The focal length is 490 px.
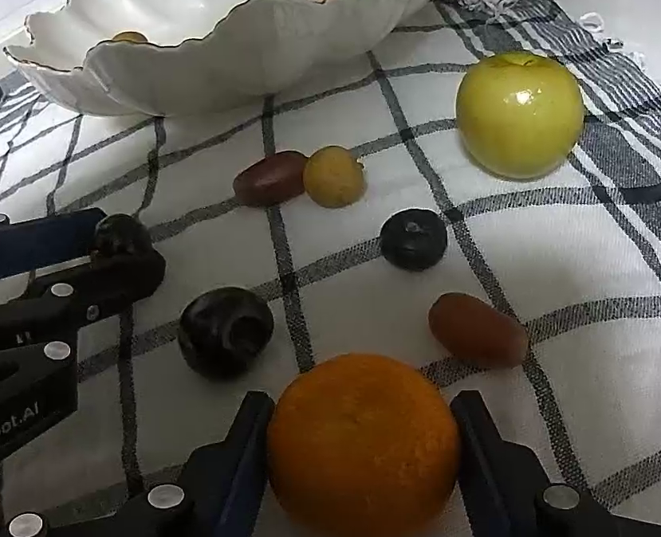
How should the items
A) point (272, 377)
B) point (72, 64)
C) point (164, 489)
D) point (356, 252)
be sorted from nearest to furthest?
point (164, 489)
point (272, 377)
point (356, 252)
point (72, 64)

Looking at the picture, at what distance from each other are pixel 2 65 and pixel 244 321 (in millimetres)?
446

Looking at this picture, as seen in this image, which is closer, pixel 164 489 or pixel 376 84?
pixel 164 489

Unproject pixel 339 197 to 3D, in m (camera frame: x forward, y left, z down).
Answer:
(0.176, -0.003, -0.026)

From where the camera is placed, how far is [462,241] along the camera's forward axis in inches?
6.40

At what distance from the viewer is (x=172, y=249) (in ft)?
0.612

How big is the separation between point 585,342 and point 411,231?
0.212 feet

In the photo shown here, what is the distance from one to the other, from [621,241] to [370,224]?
0.090 meters

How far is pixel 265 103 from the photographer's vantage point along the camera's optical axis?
24.1cm

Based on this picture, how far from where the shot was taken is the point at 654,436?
107mm

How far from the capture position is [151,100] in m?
0.204

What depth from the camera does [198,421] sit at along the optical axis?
0.139m

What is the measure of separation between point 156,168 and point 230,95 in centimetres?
5.0

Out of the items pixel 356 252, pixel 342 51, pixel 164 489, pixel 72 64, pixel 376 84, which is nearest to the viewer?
pixel 164 489

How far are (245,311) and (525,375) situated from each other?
0.081m

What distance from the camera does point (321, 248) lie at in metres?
0.172

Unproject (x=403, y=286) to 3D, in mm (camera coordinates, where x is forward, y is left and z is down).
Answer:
(156, -23, 6)

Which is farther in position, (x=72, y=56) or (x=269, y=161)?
(x=72, y=56)

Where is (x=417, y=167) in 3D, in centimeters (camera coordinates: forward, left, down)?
(19.0, -3.4, -4.0)

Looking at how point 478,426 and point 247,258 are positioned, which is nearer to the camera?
point 478,426

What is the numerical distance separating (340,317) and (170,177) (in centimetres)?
11.7

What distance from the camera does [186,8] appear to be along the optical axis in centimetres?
34.3

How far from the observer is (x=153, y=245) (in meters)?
0.190
